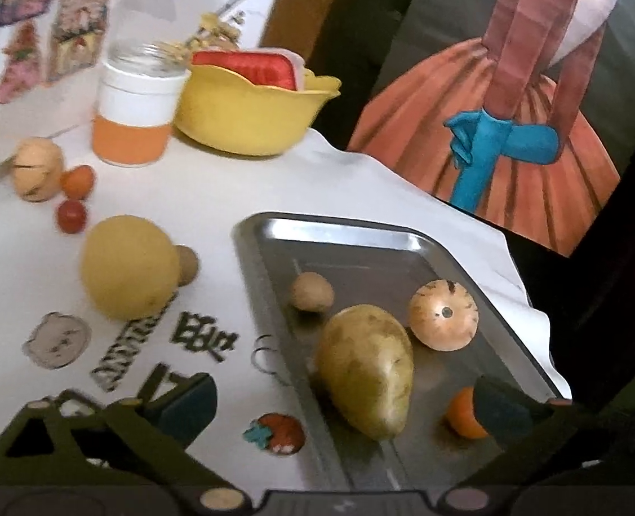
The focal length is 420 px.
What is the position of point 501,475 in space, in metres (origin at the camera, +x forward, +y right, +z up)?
(0.061, 0.032, -0.038)

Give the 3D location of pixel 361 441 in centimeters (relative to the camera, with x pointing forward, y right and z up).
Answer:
(21.1, 2.3, -9.9)

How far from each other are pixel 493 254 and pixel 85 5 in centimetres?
52.0

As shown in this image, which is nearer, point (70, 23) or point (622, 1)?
point (70, 23)

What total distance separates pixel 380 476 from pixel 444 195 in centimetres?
76.3

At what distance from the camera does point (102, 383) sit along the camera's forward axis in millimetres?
184

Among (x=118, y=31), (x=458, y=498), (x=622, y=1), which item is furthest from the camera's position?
(x=622, y=1)

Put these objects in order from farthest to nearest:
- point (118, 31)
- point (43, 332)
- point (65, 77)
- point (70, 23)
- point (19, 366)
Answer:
point (118, 31), point (65, 77), point (70, 23), point (43, 332), point (19, 366)

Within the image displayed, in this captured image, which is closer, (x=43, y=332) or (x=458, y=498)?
(x=458, y=498)

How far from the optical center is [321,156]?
560 mm

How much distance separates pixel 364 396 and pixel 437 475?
0.224 feet

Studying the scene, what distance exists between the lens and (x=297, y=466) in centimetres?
18.6

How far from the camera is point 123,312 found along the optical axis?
0.205 m

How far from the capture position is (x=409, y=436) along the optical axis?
22.3 cm

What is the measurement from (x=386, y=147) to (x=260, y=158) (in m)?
0.426

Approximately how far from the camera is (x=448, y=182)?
0.855 m

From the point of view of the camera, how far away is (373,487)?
186mm

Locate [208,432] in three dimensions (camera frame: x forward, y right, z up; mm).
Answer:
(186, -54, -84)

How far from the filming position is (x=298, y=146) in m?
0.555

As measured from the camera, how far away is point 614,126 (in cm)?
72.1

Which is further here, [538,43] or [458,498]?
[538,43]

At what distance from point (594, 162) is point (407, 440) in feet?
2.813

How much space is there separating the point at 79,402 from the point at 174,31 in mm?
436
